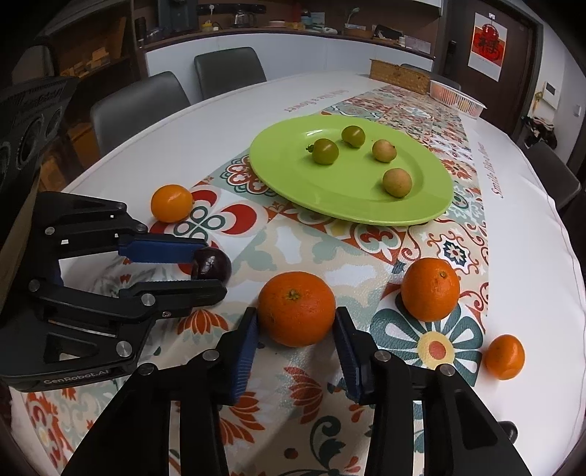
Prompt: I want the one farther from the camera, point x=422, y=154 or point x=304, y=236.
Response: Point x=422, y=154

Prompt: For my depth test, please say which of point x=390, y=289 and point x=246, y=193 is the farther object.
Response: Point x=246, y=193

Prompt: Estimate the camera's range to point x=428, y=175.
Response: About 20.3 cm

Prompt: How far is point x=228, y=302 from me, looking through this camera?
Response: About 13.4 cm

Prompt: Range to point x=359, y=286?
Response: About 14.2 cm

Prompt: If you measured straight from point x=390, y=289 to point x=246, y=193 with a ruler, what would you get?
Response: About 14.5 cm

